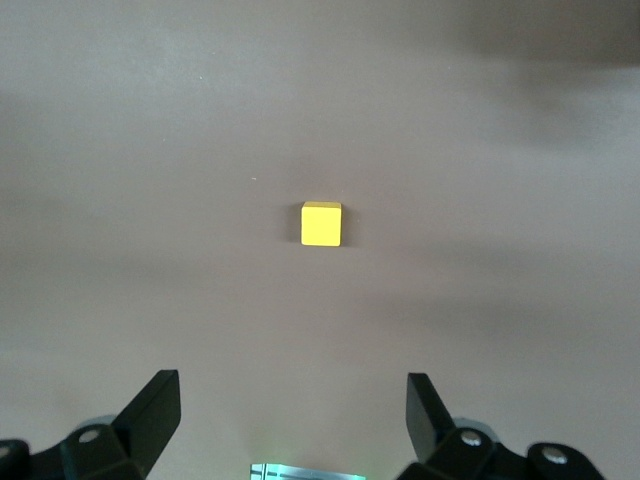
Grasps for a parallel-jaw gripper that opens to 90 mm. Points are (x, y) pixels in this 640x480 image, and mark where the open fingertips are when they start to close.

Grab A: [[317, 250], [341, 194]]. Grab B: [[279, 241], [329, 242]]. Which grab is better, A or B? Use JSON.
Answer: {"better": "A", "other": "finger_hits_object"}

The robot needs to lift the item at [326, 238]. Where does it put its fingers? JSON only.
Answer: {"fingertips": [[297, 220], [347, 222]]}

